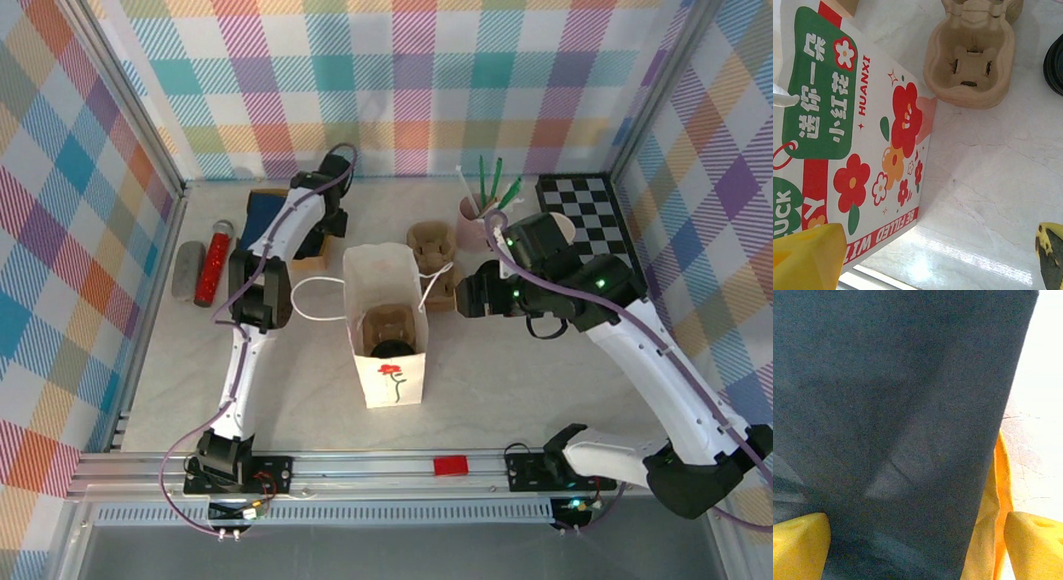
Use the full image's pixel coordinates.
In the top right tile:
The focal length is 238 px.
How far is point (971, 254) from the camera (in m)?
0.348
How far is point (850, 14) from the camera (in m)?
0.435
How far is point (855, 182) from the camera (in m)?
0.198
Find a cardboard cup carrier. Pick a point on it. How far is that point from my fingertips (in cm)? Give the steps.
Where the fingertips would meet: pixel (940, 235), depth ≈ 9.3 cm
Cardboard cup carrier: pixel (969, 60), depth ≈ 32.5 cm
Ahead = object depth − fingertip depth = 32.5 − 9.3 = 23.2 cm
Right of the fingertips ≈ 4.4 cm
Down from the fingertips ≈ -15.2 cm
Straight-line distance = √(ahead² + right² + down²) = √(23.2² + 4.4² + (-15.2)²) = 28.1 cm
